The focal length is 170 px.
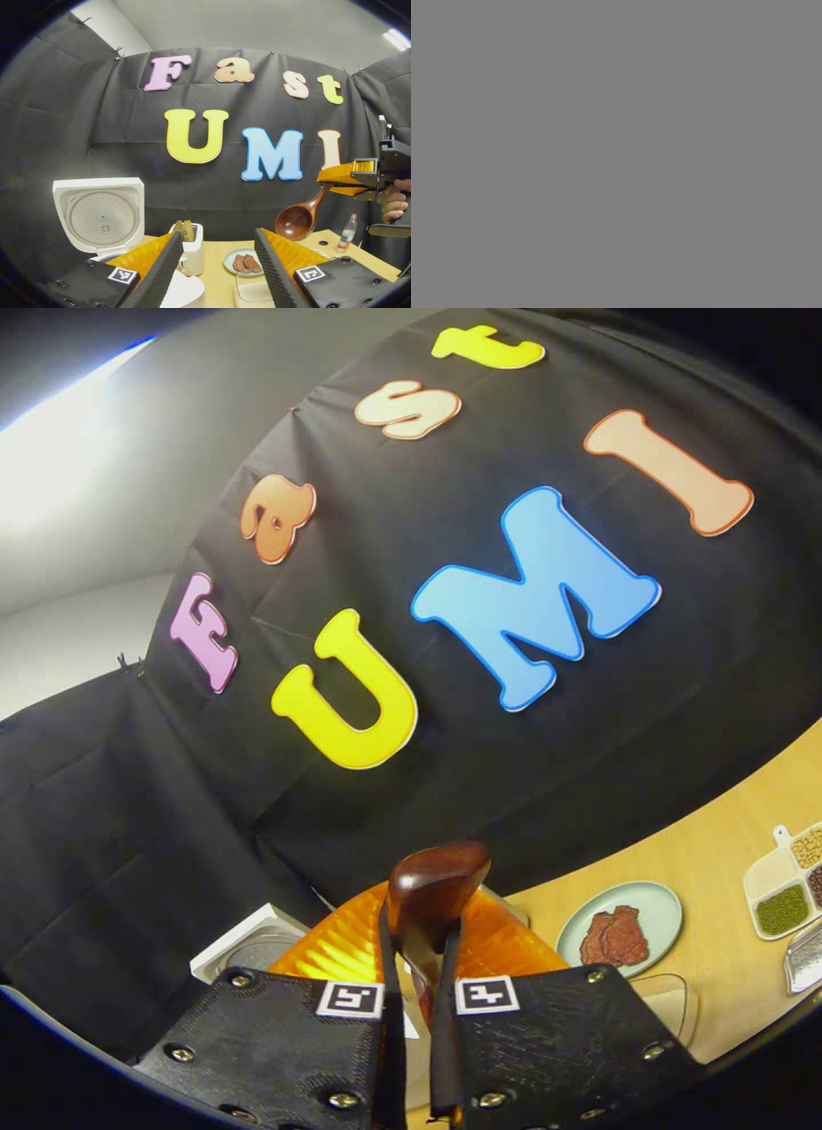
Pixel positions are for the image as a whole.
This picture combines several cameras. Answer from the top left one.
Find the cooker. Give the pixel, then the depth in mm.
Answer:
(101, 216), 342 mm

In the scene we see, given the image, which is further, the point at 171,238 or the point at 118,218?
the point at 118,218

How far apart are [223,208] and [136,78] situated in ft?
3.63

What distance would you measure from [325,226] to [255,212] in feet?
1.67

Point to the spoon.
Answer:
(296, 220)

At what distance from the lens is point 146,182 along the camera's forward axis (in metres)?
0.87

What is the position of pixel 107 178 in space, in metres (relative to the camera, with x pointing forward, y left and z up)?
(0.359, 0.253, -0.067)

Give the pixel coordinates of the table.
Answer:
[221, 303]

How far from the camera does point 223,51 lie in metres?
0.94

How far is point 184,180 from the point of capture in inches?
33.94

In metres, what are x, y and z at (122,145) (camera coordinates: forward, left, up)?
(0.881, 0.493, 0.063)

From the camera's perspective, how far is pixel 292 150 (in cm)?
81.7

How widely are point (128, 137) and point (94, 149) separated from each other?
0.28m

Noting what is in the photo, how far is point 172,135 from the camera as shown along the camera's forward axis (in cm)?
87.7

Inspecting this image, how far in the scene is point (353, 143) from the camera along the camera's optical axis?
0.75 meters

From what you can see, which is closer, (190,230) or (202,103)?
(190,230)

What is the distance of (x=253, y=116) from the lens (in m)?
0.86

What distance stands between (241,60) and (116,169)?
111.6 cm

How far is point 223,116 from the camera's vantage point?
87.2 centimetres
